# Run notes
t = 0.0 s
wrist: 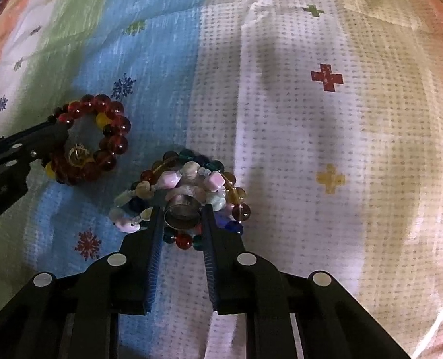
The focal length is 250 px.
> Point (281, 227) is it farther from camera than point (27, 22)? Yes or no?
no
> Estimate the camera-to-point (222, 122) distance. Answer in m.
0.136
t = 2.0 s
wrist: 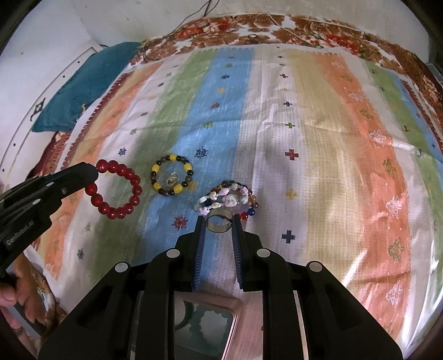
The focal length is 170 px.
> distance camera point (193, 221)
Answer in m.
0.221
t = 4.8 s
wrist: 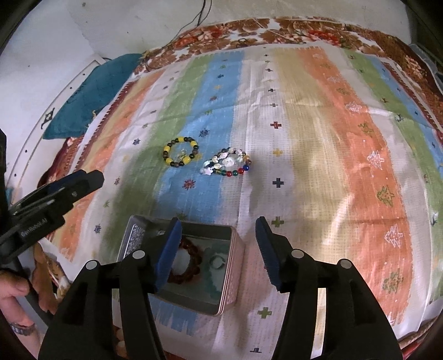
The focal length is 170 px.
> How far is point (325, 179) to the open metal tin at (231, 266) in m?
0.177
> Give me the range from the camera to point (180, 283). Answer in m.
0.198
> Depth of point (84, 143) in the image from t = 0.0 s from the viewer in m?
0.155
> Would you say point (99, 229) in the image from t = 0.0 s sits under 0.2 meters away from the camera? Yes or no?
yes
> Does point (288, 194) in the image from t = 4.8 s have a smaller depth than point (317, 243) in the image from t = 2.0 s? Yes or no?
no
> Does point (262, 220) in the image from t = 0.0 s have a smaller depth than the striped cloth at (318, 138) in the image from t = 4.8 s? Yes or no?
yes
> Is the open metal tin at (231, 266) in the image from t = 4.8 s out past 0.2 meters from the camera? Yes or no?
no
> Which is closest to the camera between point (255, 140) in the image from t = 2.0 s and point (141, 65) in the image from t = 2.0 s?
point (255, 140) in the image from t = 2.0 s
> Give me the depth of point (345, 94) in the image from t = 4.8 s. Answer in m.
0.280
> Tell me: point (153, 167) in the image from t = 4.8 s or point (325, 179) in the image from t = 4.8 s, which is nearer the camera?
point (325, 179) in the image from t = 4.8 s
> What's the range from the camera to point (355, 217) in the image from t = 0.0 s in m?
0.113
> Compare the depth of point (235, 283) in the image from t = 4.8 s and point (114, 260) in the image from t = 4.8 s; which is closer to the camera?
point (235, 283) in the image from t = 4.8 s
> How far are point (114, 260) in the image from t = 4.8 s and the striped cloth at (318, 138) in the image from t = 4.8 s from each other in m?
0.407
